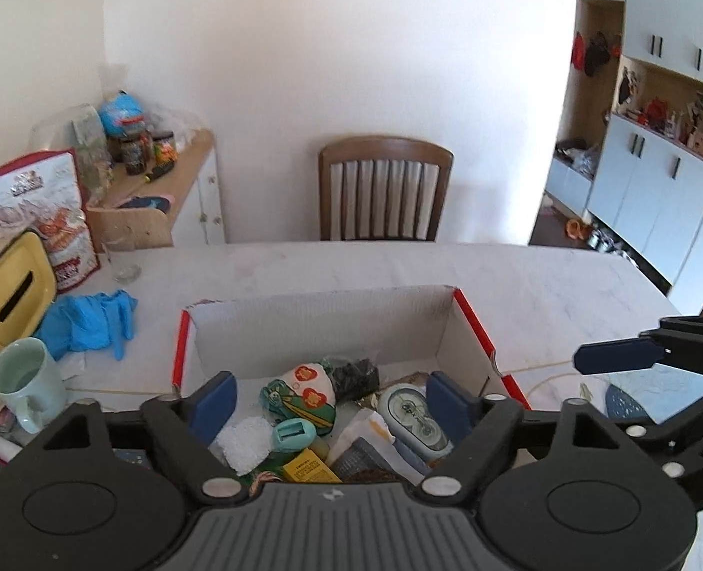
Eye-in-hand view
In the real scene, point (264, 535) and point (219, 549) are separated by 0.7 cm, point to point.
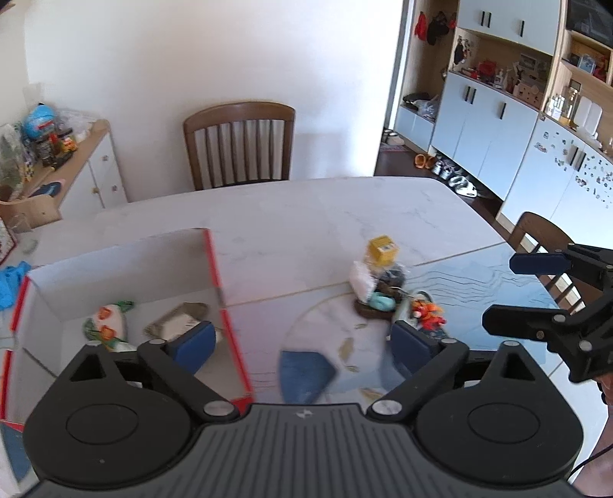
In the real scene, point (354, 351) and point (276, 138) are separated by 102.7 cm, point to point.
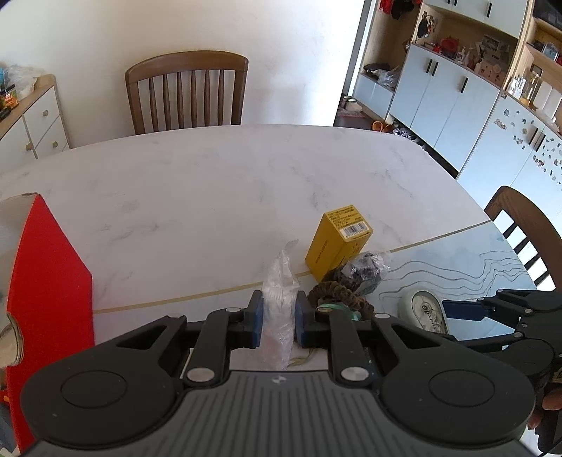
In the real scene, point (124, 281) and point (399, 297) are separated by 27.1 cm, point to point.
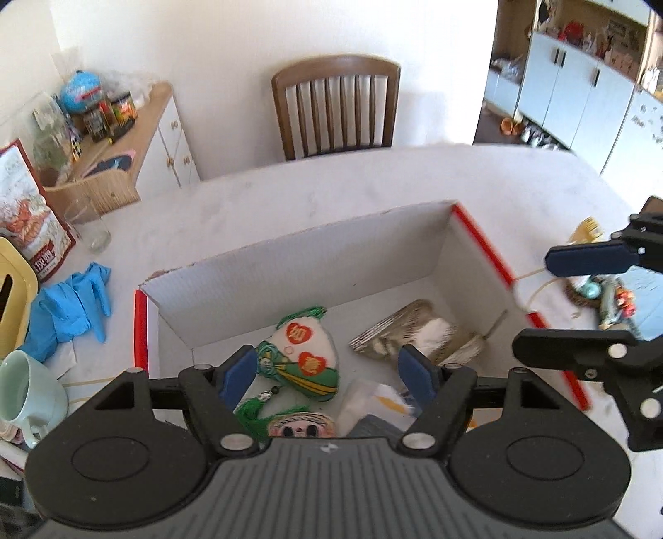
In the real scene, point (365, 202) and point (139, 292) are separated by 31.2 cm, point to point.
